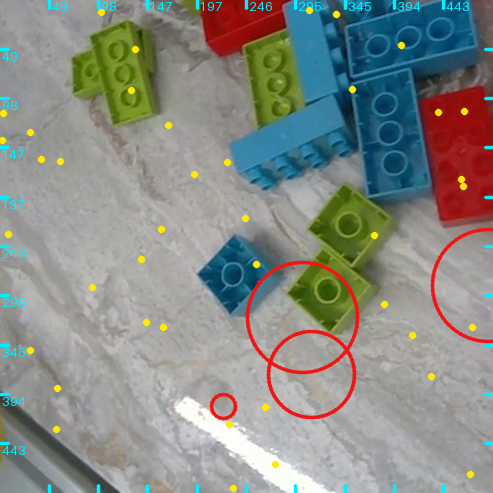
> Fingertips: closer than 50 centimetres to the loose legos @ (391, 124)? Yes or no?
Yes.
